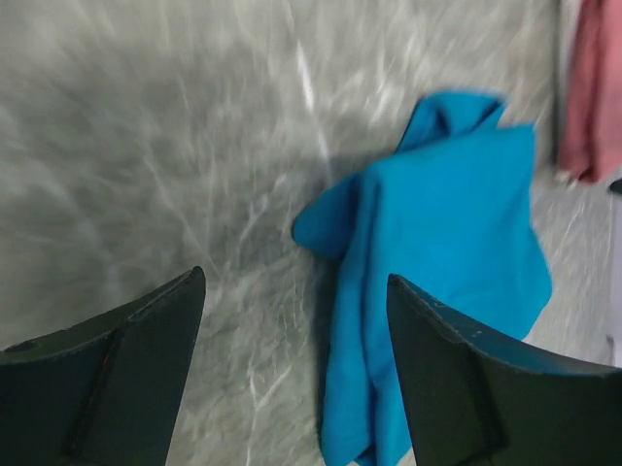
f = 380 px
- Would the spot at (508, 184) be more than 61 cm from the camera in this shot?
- Nope
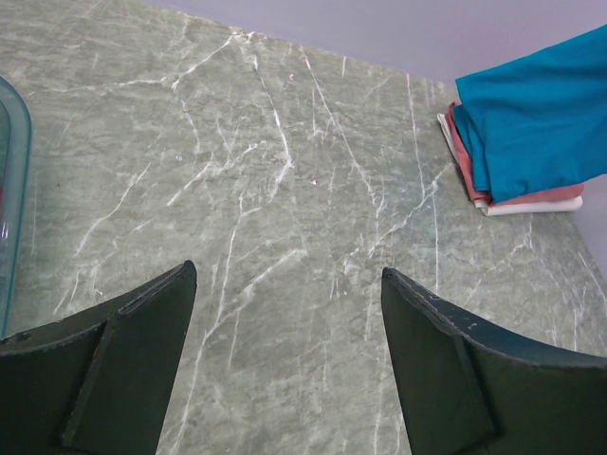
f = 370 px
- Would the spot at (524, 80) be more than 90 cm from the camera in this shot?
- Nope
